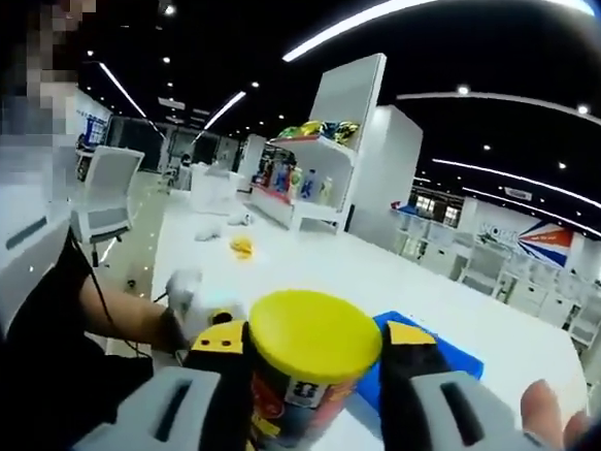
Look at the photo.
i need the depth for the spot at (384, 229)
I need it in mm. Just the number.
2872
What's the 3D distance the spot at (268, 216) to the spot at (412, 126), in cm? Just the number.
313.3
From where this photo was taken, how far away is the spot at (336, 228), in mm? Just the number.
1368
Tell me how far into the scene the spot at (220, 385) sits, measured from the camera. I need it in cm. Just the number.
5.4
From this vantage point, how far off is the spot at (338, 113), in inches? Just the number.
56.4
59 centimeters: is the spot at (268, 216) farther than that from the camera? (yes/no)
Yes
